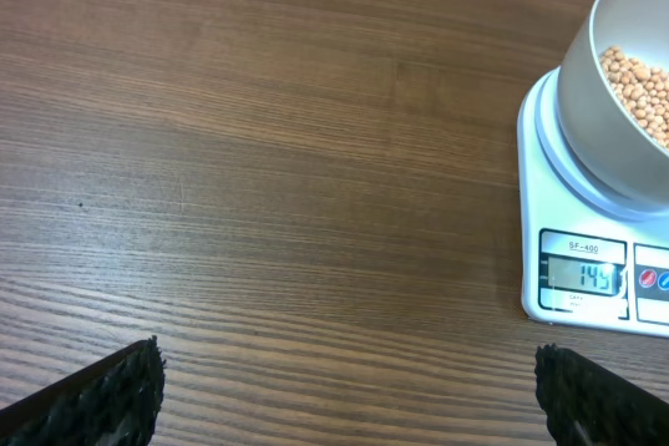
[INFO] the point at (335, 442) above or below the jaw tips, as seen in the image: below
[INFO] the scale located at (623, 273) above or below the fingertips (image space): above
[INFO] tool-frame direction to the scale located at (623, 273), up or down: down
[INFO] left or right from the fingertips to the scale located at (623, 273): right
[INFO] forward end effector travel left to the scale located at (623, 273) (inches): 6.5
